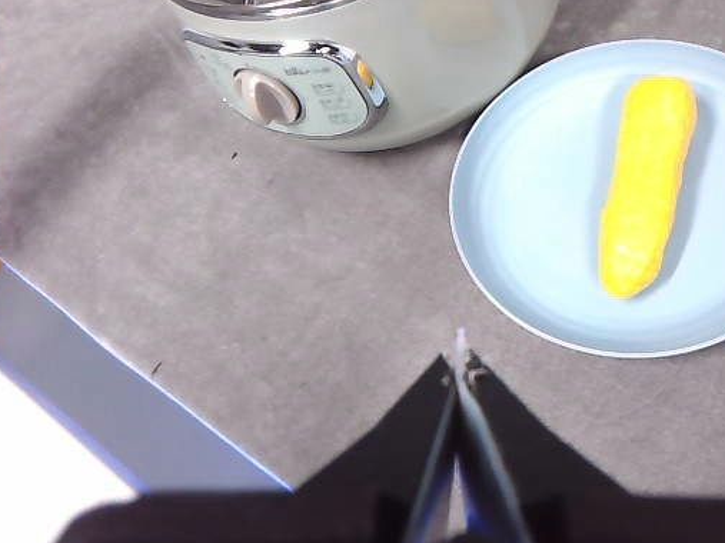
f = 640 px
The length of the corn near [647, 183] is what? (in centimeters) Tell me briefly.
About 12.8 centimetres.
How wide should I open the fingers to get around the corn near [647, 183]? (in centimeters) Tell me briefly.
roughly 3.6 centimetres
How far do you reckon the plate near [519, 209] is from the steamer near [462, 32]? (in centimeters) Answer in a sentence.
It comes to 10.6 centimetres.
